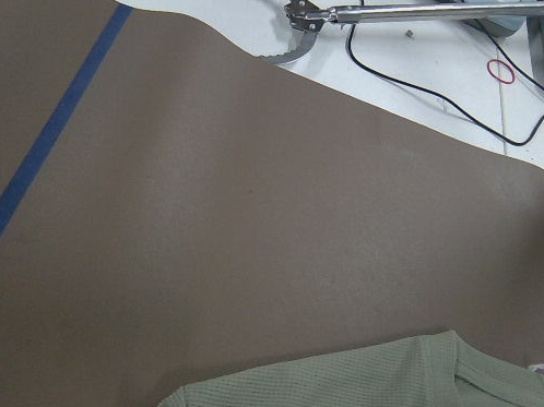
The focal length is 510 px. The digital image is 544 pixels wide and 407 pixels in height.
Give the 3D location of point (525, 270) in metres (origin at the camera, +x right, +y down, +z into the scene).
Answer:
(0.178, 0.047, 0.356)

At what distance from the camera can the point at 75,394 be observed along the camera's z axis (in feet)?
0.742

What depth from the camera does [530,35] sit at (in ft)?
2.464

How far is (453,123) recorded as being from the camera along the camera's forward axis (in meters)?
0.592

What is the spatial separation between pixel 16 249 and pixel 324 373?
0.171 m

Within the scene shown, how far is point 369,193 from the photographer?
347 mm

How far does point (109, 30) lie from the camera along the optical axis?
346 mm

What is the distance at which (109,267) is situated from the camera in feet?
0.859

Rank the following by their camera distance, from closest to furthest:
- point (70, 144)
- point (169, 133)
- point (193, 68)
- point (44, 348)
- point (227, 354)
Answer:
point (44, 348)
point (227, 354)
point (70, 144)
point (169, 133)
point (193, 68)

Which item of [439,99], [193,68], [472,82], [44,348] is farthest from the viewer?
[472,82]

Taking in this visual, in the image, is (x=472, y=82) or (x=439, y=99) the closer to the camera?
(x=439, y=99)

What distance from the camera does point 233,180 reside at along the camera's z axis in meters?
0.316

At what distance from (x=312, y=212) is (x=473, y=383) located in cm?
13.9

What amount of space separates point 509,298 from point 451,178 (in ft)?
0.314

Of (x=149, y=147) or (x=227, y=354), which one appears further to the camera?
(x=149, y=147)

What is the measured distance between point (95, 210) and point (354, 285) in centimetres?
15.5

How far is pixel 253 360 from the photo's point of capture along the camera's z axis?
0.856 feet

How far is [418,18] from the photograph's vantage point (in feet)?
2.023

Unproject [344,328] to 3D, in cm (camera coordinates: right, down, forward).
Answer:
(4.1, 7.2, 28.7)

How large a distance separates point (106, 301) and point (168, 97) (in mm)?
144

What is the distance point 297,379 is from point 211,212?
106 millimetres

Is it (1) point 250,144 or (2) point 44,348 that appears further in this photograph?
(1) point 250,144

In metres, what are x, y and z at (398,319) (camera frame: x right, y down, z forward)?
(0.075, 0.069, 0.302)
